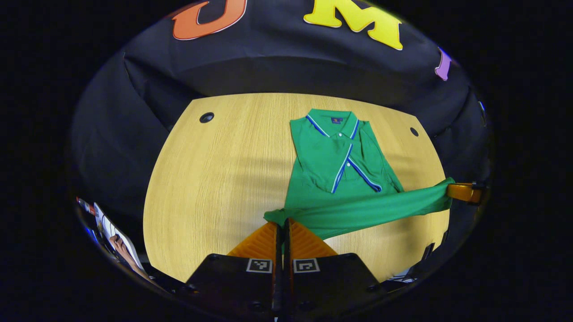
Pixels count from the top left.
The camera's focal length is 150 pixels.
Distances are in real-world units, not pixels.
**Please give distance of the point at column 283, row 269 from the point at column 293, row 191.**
Roughly 22.0 cm

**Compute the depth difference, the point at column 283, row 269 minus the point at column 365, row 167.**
Roughly -23.0 cm

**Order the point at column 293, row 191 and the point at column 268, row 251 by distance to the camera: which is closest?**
The point at column 268, row 251

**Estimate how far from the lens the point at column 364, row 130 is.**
Roughly 35.5 cm

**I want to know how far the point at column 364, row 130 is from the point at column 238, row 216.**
Roughly 40.4 cm

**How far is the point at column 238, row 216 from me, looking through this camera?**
Roughly 26.3 cm

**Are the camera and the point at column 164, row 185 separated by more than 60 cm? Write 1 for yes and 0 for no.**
0

